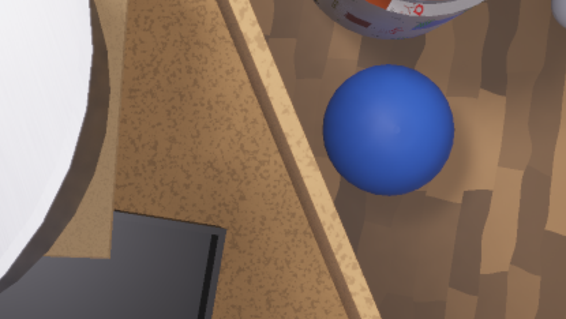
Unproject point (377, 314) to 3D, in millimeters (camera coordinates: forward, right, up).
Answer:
(268, 24, -39)

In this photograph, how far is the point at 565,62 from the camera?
19.25 inches

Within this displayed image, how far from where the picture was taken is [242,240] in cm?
48.4

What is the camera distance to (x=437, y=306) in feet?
1.61

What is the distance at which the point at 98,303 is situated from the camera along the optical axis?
0.47 m

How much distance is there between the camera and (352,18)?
0.44 meters

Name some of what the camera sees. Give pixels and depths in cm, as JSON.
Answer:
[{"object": "ball", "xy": [388, 130], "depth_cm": 43.1}]

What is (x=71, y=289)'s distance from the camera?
467mm

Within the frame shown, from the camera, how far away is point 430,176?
0.45 metres

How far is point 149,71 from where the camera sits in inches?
18.95
